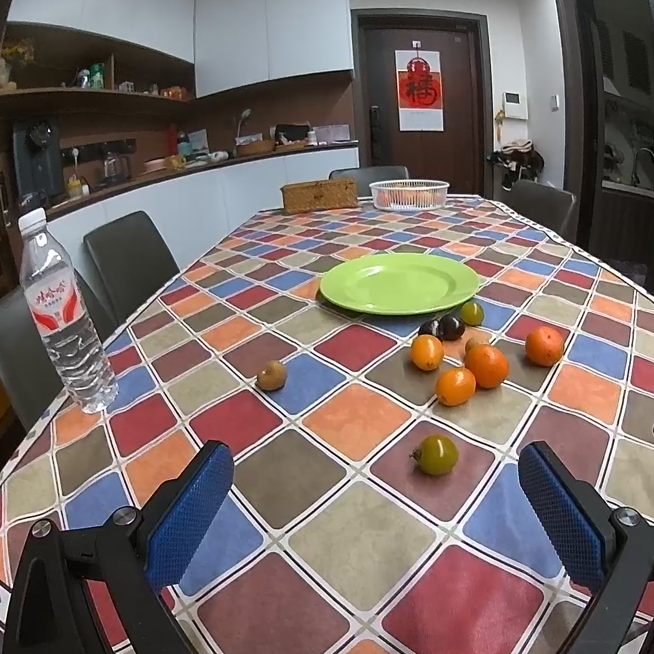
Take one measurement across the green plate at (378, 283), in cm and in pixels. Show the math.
Physical span ≈ 21.6 cm
Edges: (320, 284), (479, 284)
Apparent span = 479 - 320 = 159 px
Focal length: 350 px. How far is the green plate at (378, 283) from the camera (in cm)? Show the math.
Distance = focal length × physical span / apparent span = 350 × 21.6 / 159 = 47.5 cm
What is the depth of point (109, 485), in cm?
20.9
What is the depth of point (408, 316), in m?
0.42
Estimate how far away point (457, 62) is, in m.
1.92
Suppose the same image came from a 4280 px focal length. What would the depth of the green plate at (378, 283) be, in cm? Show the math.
Distance = focal length × physical span / apparent span = 4280 × 21.6 / 159 = 581.4 cm
